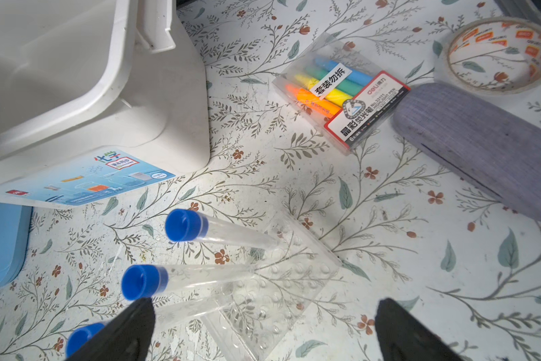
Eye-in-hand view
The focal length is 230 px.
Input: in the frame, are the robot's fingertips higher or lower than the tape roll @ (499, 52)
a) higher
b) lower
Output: b
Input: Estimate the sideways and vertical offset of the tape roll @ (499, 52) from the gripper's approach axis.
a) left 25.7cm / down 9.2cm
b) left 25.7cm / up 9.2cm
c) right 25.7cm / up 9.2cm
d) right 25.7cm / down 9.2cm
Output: c
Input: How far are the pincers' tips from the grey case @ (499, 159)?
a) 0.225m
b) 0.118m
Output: a
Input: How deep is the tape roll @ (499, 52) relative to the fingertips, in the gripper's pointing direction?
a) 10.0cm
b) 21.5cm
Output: b
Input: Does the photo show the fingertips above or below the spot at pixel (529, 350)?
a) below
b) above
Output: b
